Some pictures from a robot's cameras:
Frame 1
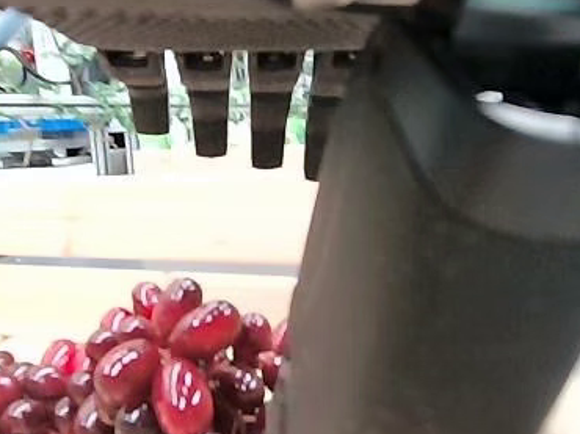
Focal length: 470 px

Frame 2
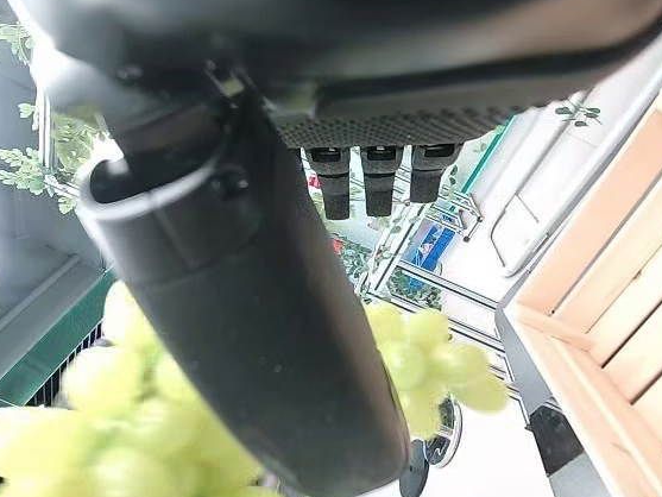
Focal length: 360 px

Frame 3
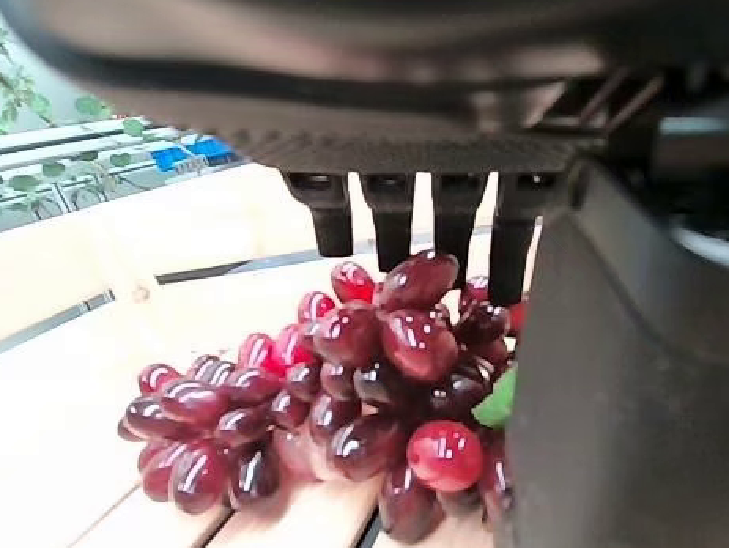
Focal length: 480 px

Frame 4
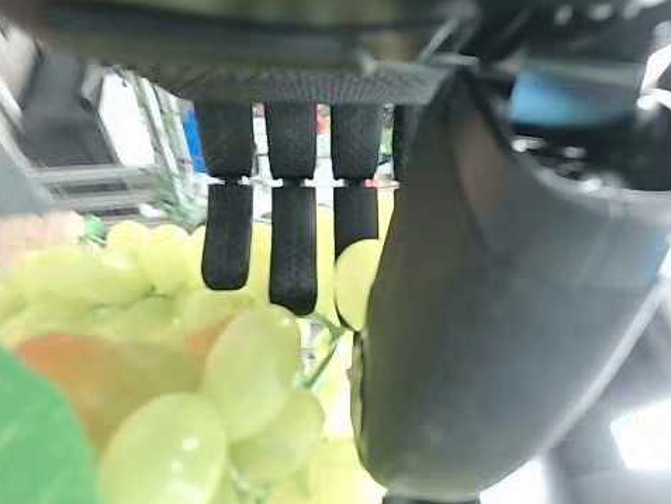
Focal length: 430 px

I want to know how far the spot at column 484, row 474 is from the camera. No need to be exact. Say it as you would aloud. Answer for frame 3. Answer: thirteen centimetres
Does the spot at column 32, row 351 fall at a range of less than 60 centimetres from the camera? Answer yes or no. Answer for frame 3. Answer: yes
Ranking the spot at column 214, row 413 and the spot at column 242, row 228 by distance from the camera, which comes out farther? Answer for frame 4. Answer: the spot at column 242, row 228
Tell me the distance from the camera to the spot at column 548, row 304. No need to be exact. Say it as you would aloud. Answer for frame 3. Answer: seven centimetres
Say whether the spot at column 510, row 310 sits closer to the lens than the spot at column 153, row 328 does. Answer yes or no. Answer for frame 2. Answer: no
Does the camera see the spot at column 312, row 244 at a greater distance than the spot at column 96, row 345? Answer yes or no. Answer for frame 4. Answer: yes
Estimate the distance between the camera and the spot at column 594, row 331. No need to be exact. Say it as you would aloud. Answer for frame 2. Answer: fifty-two centimetres
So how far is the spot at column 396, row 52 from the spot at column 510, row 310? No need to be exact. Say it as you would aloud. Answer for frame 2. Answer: fifty-eight centimetres
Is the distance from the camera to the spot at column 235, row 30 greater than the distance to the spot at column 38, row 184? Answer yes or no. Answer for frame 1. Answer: no
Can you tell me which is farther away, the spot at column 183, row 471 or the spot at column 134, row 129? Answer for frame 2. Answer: the spot at column 183, row 471
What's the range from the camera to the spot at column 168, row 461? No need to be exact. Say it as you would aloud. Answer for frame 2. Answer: twelve centimetres
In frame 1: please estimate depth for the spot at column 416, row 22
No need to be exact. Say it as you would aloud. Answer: six centimetres
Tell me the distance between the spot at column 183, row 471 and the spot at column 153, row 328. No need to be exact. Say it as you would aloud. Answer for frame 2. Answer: eight centimetres
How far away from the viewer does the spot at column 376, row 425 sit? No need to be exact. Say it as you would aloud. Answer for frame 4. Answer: nine centimetres
